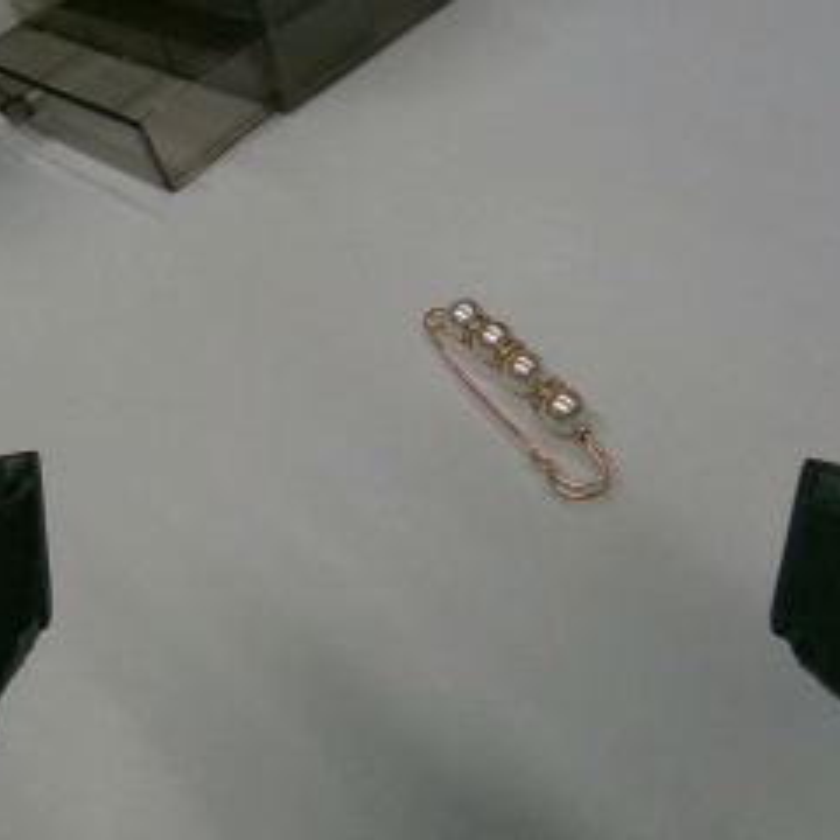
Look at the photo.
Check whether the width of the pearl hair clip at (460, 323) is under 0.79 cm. no
